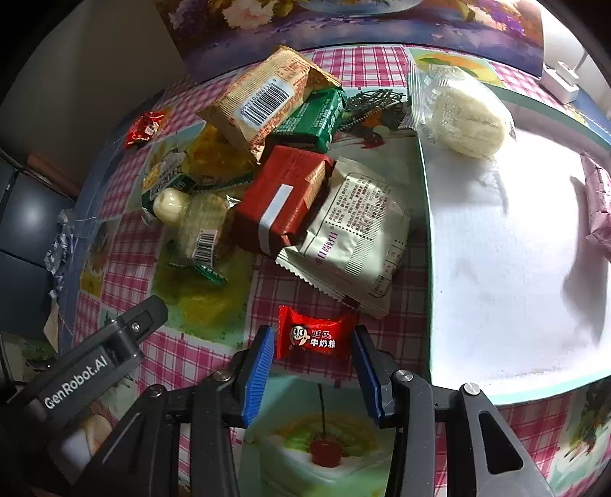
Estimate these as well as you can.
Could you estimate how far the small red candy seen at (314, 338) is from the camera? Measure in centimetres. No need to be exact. ~11 centimetres.
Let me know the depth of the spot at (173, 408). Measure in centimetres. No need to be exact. ~6 centimetres.
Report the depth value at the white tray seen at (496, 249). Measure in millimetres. ~109 millimetres.
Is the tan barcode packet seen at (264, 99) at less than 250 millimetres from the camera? Yep.
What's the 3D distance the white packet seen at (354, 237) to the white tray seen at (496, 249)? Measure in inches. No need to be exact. ~4 inches.
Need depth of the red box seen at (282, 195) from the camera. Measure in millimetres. ~134 millimetres.
